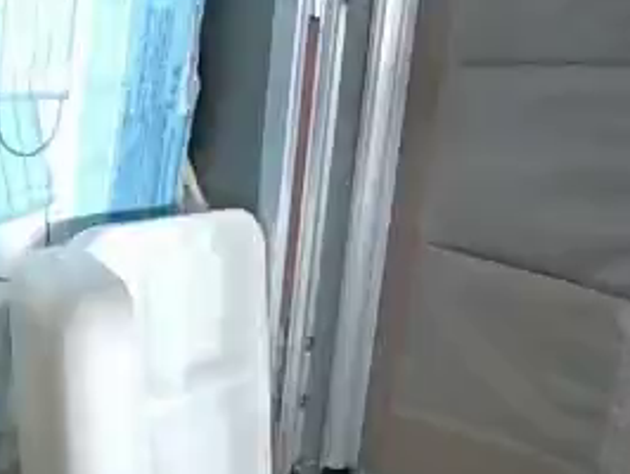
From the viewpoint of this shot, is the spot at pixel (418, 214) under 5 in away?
no
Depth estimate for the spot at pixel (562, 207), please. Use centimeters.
about 27.8 cm
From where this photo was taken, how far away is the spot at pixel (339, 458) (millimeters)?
about 330 mm
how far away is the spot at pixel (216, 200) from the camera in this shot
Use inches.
about 11.9 in
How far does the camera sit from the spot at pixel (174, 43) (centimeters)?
about 26.5 cm
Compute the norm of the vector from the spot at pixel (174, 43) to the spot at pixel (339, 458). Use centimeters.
about 15.8 cm
